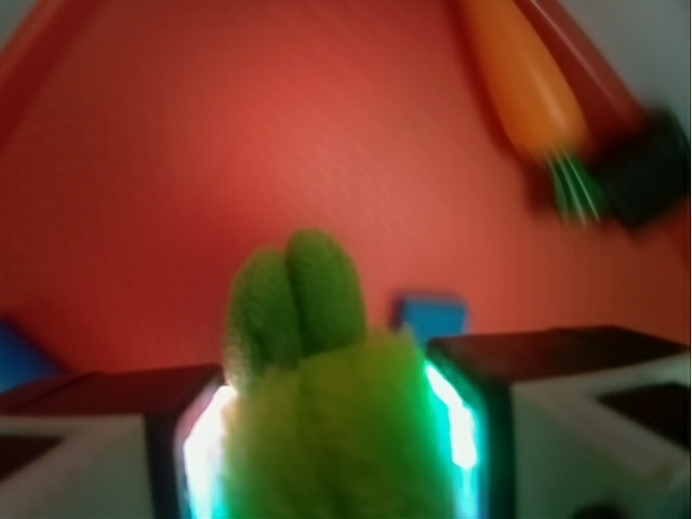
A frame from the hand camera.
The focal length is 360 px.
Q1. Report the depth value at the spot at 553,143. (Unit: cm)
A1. 13.8 centimeters

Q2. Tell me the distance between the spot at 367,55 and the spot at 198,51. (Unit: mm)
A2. 65 millimeters

